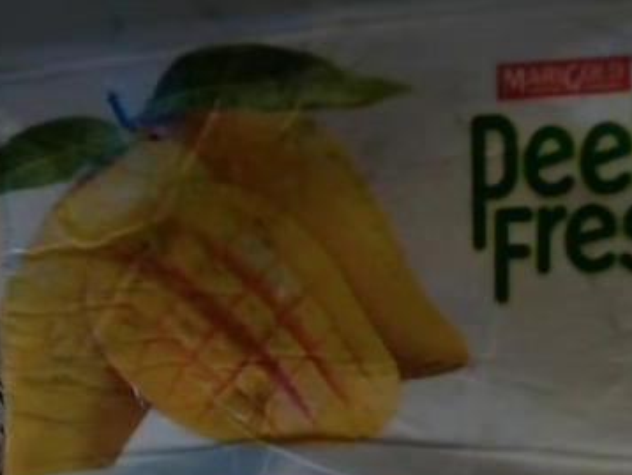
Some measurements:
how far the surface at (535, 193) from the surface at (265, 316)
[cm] ~2.5 cm
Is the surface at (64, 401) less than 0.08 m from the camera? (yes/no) yes
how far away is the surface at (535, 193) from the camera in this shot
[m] About 0.060 m.
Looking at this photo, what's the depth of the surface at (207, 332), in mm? Somewhere near 62 mm.
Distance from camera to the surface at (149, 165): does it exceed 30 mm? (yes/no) yes
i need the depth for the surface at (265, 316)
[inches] Approximately 2.4 in.
